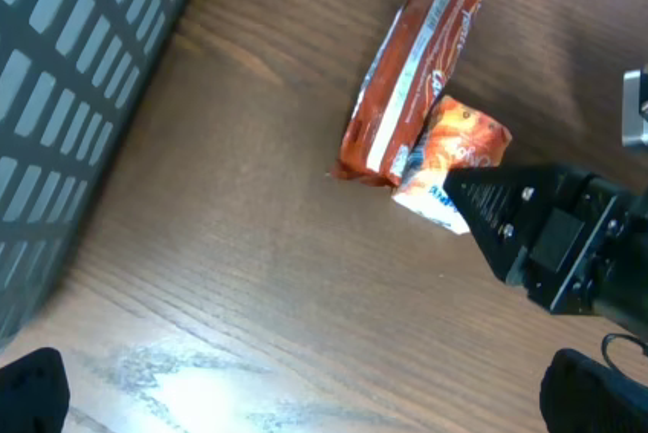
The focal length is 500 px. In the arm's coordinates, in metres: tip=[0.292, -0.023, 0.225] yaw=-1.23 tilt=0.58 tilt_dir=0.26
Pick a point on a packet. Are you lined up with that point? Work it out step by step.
Packet: pixel (414, 61)
Spot straight below the gripper: (282, 296)
Error right in the image ~ 0.080 m
Error up in the image ~ 0.148 m
Image right, in the arm's axes = (cos(yaw), sin(yaw)) = (cos(-1.23), sin(-1.23)) = (0.334, -0.942)
Image up, in the arm's axes = (-sin(yaw), cos(yaw)) = (0.942, 0.334)
Move = error right * image right + error up * image up = 0.080 * (0.334, -0.942) + 0.148 * (0.942, 0.334) = (0.166, -0.026) m
New position = tip + move = (0.292, -0.023) + (0.166, -0.026) = (0.458, -0.049) m
Length of the move = sqrt(0.166**2 + (-0.026)**2) = 0.168 m
Lined up (within 0.02 m)? 0.168 >= 0.02, so no
